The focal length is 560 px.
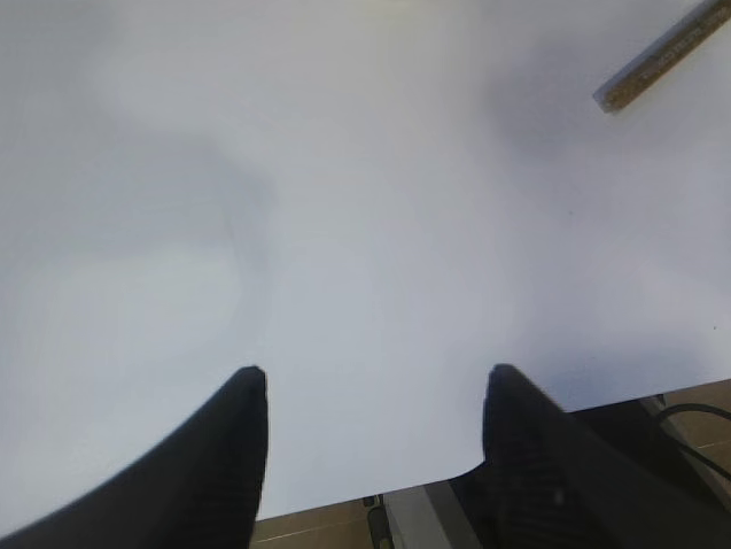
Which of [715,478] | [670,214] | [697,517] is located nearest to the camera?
[697,517]

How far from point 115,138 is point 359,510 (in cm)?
119.4

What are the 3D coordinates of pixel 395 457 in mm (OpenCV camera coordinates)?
(18, 109, 341)

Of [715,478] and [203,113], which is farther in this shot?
[715,478]

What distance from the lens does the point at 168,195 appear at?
1.049ft

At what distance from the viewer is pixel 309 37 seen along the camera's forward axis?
1.045 ft

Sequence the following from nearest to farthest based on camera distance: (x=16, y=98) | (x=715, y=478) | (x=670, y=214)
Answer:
(x=16, y=98) < (x=670, y=214) < (x=715, y=478)

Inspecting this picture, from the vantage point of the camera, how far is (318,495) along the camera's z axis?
0.340m

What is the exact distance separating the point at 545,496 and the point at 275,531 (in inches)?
54.19

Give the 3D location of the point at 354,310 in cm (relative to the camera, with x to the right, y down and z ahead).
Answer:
(-0.7, 2.1, 33.3)

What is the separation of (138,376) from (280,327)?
0.085 meters

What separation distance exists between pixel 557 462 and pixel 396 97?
0.275 meters

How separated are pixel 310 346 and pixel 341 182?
0.321ft

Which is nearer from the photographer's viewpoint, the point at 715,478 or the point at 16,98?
the point at 16,98

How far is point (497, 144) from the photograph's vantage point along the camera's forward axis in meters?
0.331

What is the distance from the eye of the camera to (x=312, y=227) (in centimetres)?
32.7

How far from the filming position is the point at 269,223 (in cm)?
32.5

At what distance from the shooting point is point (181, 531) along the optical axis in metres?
0.070

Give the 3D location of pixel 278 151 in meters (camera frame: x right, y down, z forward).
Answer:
(-0.050, -0.071, 0.322)

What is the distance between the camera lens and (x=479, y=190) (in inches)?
13.08

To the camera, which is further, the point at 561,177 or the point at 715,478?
the point at 715,478

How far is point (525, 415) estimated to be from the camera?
9.6 cm

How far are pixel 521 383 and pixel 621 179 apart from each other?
0.270m
